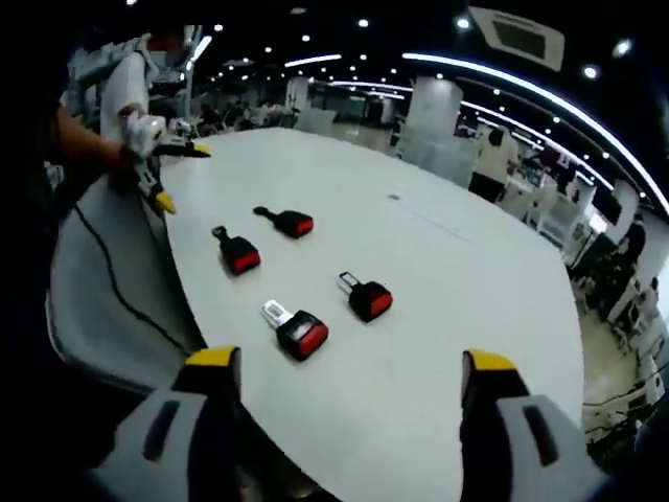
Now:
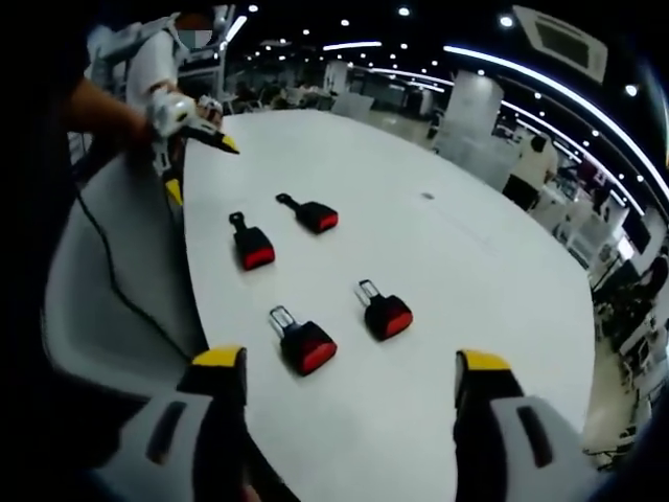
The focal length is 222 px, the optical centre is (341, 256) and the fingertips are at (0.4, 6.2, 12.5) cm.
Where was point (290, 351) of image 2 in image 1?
[286, 338]
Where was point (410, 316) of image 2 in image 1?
[390, 297]
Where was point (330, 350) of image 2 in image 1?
[323, 334]
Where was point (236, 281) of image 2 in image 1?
[227, 285]
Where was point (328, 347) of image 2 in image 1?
[321, 331]
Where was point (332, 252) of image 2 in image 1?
[312, 253]
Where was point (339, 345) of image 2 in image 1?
[330, 329]
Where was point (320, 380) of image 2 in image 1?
[316, 362]
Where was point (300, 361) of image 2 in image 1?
[296, 346]
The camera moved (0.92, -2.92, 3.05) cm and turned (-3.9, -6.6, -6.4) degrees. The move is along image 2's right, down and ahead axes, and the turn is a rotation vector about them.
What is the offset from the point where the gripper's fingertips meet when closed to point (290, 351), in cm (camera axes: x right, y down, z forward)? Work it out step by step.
In image 1: (286, 338)
Lens distortion: too large to triangulate
Depth by eye ≈ 20.4 cm
Right of the camera ≈ -5.1 cm
Down from the camera ≈ 9.7 cm
Offset = (right, down, depth) - fingertips = (-5.1, 9.7, 20.4) - (0.4, 6.2, 12.5) = (-5.5, 3.5, 7.9) cm
Would the fingertips close on that exact spot? no
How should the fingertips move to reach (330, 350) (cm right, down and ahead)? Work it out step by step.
In image 1: (323, 334)
Lens distortion: too large to triangulate
Depth by eye ≈ 21.3 cm
Right of the camera ≈ -1.1 cm
Down from the camera ≈ 9.8 cm
Offset = (right, down, depth) - fingertips = (-1.1, 9.8, 21.3) - (0.4, 6.2, 12.5) = (-1.5, 3.6, 8.8) cm
Would the fingertips close on that exact spot? no
